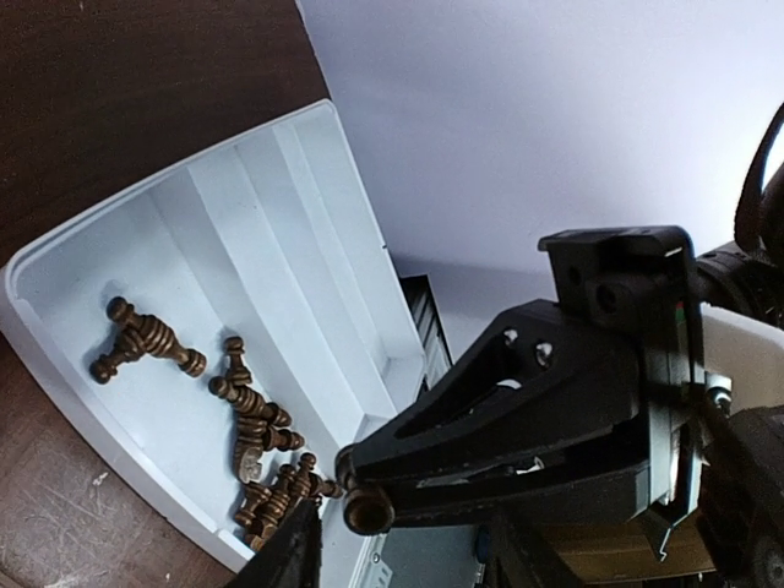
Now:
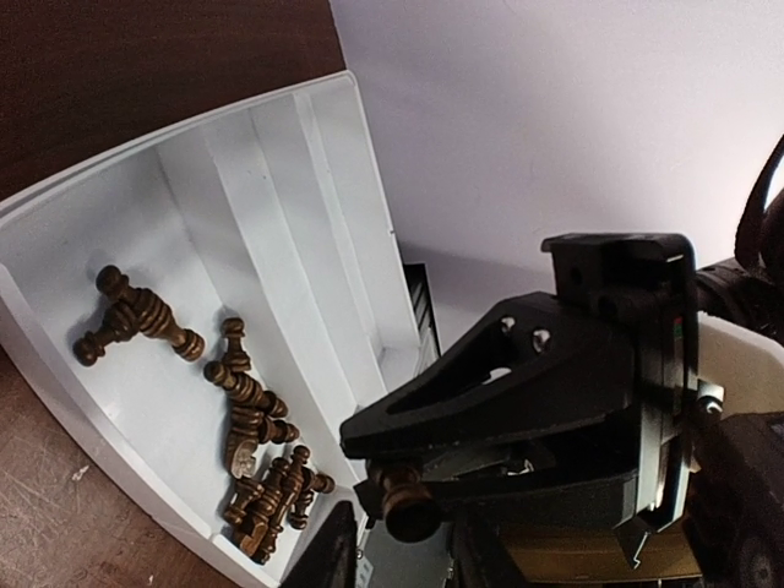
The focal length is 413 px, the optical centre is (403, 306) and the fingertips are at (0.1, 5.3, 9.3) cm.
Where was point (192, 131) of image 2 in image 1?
[183, 172]
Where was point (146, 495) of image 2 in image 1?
[162, 499]
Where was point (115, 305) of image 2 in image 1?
[124, 331]
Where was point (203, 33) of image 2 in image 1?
[188, 81]
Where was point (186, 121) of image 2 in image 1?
[177, 164]
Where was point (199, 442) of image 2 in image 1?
[207, 450]
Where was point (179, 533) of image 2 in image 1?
[193, 534]
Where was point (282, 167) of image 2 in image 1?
[271, 197]
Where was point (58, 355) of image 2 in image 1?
[77, 376]
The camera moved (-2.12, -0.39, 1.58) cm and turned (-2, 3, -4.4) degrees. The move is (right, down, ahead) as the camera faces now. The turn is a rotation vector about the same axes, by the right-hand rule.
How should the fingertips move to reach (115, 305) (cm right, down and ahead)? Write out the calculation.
Same point in image 1: (124, 331)
Lens distortion: too large to triangulate
Depth ≈ 13.0 cm
Right of the camera ≈ -10.8 cm
Down from the camera ≈ 0.0 cm
Offset = (right, down, depth) - fingertips = (-10.8, 0.0, 13.0) - (0.1, 5.3, 9.3) = (-10.9, -5.3, 3.7) cm
Between the fingers? no
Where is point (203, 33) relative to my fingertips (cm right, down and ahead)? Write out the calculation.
Same point in image 1: (188, 81)
Lens distortion: significant, but it mostly cancels in the depth
Without the rotation = (188, 81) rotated by (2, -3, 4.4) degrees = (174, 37)
Parallax in x = 174 - 203 = -29 px
Pixels from centre = 174 - 403 = -229 px
Depth = (focal length * move right - pixels from centre * move ahead) / parallax = (413 * (-2.12) - (-229) * 1.58) / (-29) = (-875.56 - (-361.82)) / (-29) = -513.74 / (-29) = 17.7 cm
Right of the camera ≈ -11.1 cm
Down from the camera ≈ -15.1 cm
Offset = (right, down, depth) - fingertips = (-11.1, -15.1, 17.7) - (0.1, 5.3, 9.3) = (-11.2, -20.4, 8.4) cm
Between the fingers? no
